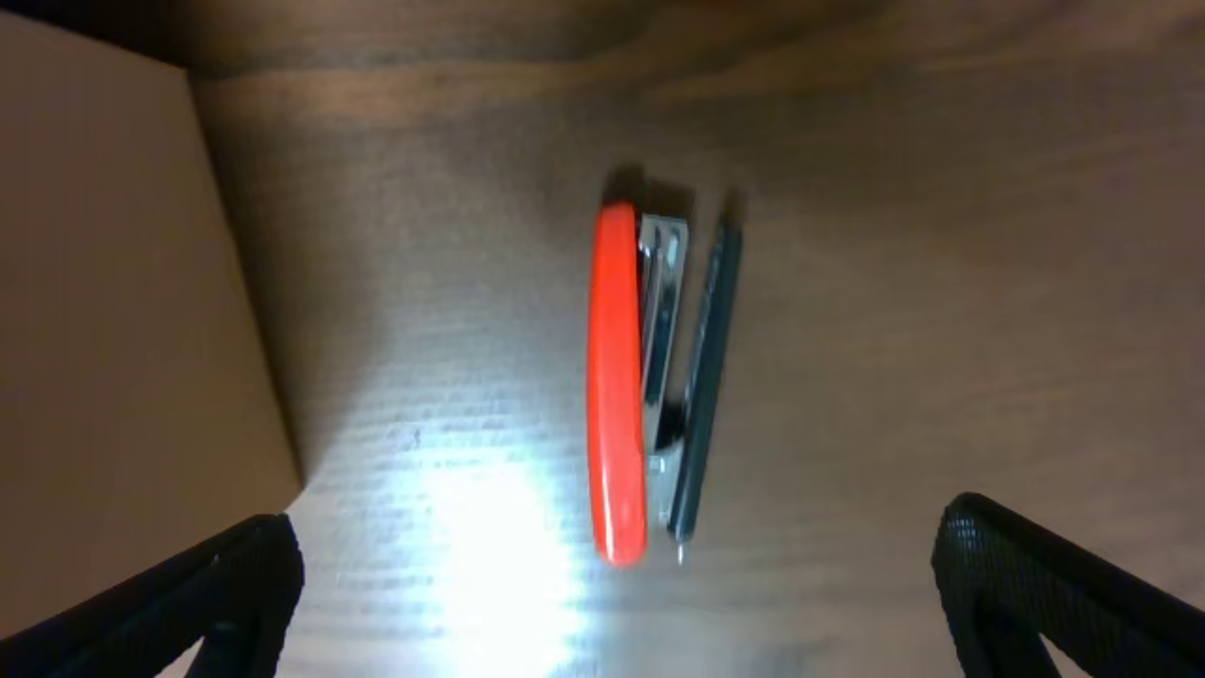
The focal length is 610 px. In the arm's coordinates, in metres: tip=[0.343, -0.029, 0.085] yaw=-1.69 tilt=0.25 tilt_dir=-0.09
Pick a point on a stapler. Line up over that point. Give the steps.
Stapler: at (646, 430)
Going straight down, the gripper lands at: (599, 418)
Gap right in the image ~ 0.014 m
Gap up in the image ~ -0.009 m
Image right, in the arm's axes = (cos(yaw), sin(yaw)) = (cos(-1.69), sin(-1.69)) = (-0.119, -0.993)
Image up, in the arm's axes = (-sin(yaw), cos(yaw)) = (0.993, -0.119)
Move = gap right * image right + gap up * image up = 0.014 * (-0.119, -0.993) + (-0.009) * (0.993, -0.119) = (-0.011, -0.013) m
Target = tip + move = (0.343, -0.029) + (-0.011, -0.013) = (0.332, -0.042) m
Distance to move = sqrt((-0.011)**2 + (-0.013)**2) = 0.017 m
Lined up before the move (within 0.02 m)? 0.017 < 0.02, so yes
